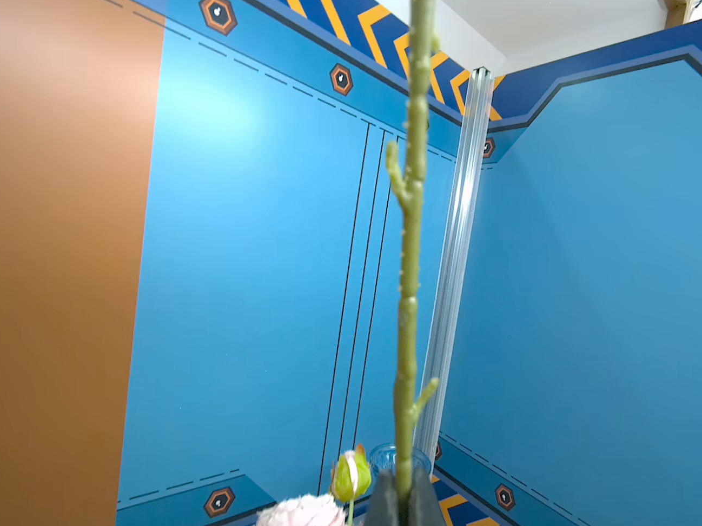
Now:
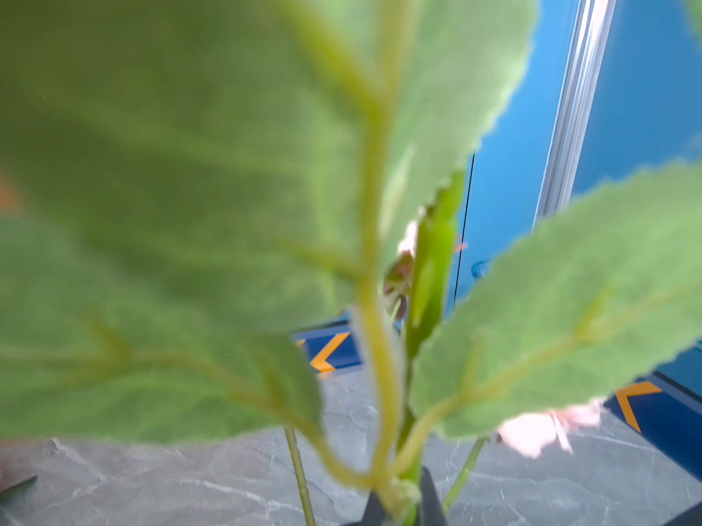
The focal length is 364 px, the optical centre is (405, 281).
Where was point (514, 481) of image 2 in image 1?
out of view
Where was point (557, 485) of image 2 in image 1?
out of view
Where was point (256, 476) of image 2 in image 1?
out of view
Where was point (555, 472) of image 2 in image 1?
out of view
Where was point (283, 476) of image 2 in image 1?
out of view
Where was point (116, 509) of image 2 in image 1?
out of view
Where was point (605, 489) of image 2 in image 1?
out of view
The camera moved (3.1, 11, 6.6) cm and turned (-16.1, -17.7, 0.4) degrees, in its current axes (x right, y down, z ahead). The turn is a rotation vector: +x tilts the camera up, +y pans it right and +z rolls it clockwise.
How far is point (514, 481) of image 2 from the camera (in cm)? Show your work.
In image 1: out of view, so can't triangulate
Estimated depth ~ 48.9 cm
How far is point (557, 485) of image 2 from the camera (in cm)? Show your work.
In image 1: out of view, so can't triangulate
Estimated depth ~ 49.0 cm
